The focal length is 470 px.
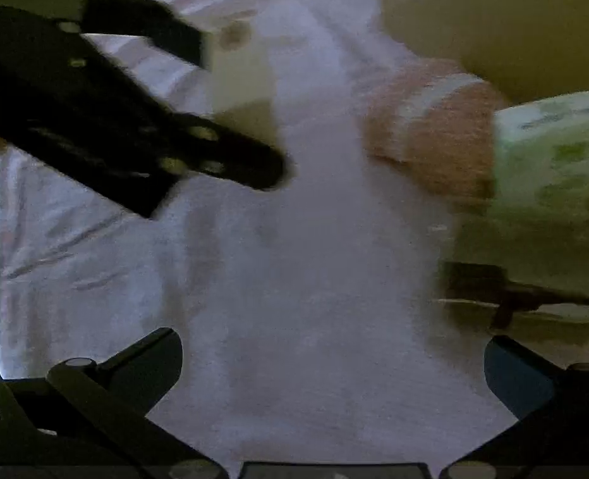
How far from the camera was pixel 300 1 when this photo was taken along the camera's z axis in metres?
0.299

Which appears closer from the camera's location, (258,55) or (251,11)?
(258,55)

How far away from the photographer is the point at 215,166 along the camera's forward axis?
0.146 metres

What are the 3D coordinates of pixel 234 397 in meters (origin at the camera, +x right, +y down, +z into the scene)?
(-0.022, 0.056, 0.160)

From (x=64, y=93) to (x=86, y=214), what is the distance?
13.0 cm

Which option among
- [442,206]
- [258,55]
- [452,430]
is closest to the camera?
[452,430]

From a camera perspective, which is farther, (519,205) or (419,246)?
(419,246)

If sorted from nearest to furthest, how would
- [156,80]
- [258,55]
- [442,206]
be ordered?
1. [258,55]
2. [442,206]
3. [156,80]

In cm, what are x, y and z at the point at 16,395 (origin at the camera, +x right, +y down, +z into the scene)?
(-5.5, 3.0, 7.7)

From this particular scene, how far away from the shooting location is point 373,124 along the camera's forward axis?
0.202 meters

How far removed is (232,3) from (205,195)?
17.8cm

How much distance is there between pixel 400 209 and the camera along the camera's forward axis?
0.194 m

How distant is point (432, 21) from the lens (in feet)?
0.733

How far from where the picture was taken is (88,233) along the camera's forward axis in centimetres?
21.1

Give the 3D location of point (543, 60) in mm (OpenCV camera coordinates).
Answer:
(99, -72, 162)

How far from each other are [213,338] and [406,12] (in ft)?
0.672

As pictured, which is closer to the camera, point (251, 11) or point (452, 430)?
point (452, 430)

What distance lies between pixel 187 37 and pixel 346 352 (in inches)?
6.19

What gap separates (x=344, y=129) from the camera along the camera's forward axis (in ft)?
0.735

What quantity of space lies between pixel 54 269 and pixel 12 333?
37mm

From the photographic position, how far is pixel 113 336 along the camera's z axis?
0.590ft

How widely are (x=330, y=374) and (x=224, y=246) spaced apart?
0.230 feet

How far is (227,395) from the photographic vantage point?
161 mm
